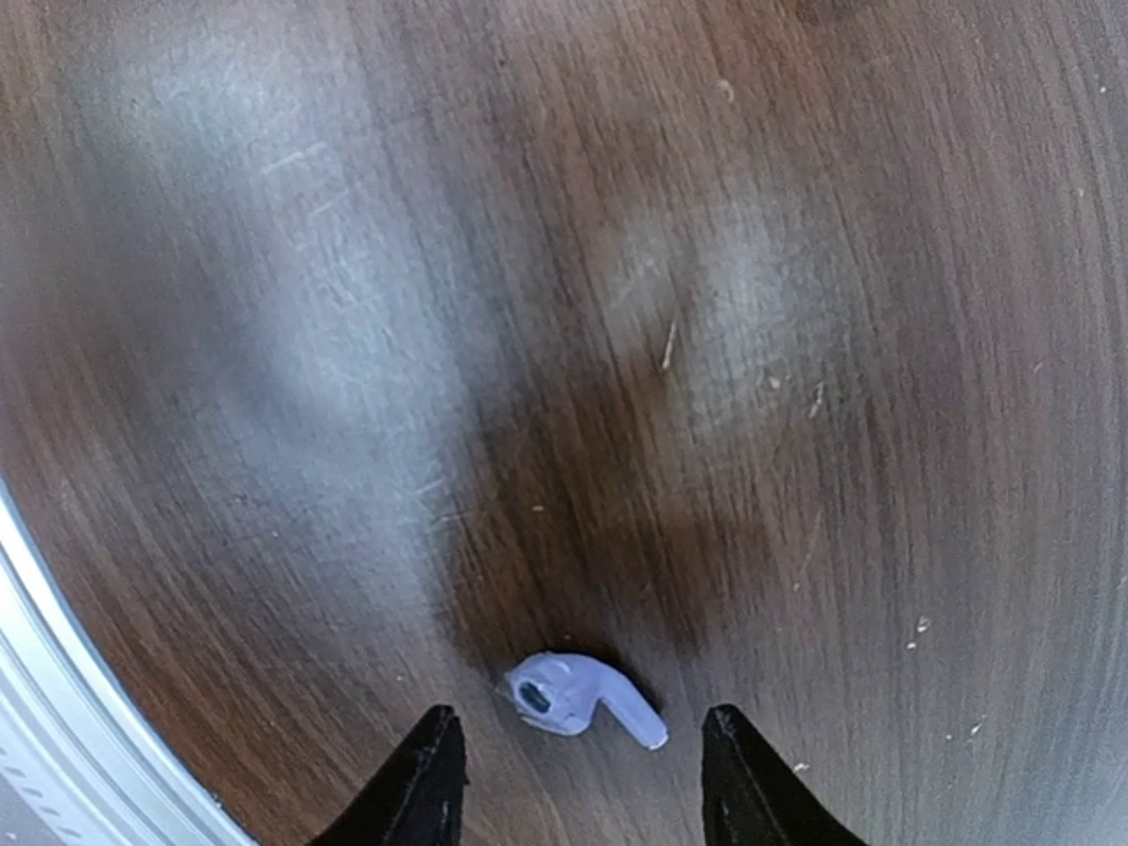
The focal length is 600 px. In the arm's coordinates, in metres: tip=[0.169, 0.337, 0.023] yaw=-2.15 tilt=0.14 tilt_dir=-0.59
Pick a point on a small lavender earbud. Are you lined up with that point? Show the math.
Small lavender earbud: at (557, 691)
Spot straight below the gripper: (582, 708)
Gap right in the image ≈ -0.005 m
Gap up in the image ≈ 0.005 m
Image right, in the arm's axes = (cos(yaw), sin(yaw)) = (cos(-2.15), sin(-2.15)) = (-0.547, -0.837)
Image up, in the arm's axes = (-sin(yaw), cos(yaw)) = (0.837, -0.547)
Move = gap right × image right + gap up × image up = -0.005 × (-0.547, -0.837) + 0.005 × (0.837, -0.547) = (0.007, 0.001) m
Target = tip + move = (0.169, 0.337) + (0.007, 0.001) = (0.176, 0.338) m
Distance to move = √(0.007² + 0.001²) = 0.007 m
Lined up (within 0.02 m)? 0.007 < 0.02, so yes
